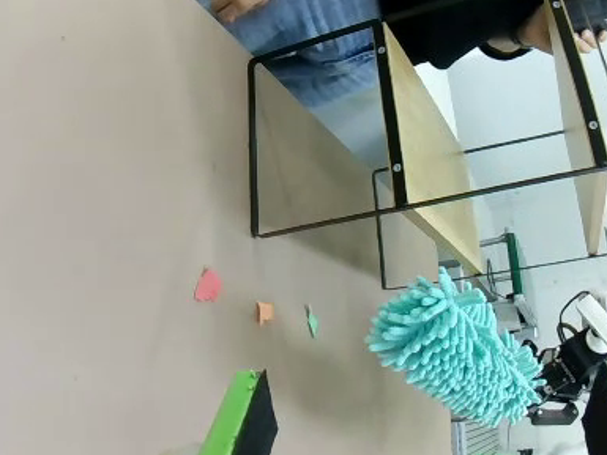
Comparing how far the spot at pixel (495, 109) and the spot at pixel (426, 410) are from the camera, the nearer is the spot at pixel (426, 410).
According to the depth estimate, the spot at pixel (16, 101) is 328 millimetres from the camera.
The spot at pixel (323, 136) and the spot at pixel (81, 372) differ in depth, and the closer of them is the spot at pixel (81, 372).
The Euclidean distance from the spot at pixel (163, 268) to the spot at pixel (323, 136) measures 411 millimetres.
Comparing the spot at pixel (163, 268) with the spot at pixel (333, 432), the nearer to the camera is the spot at pixel (163, 268).
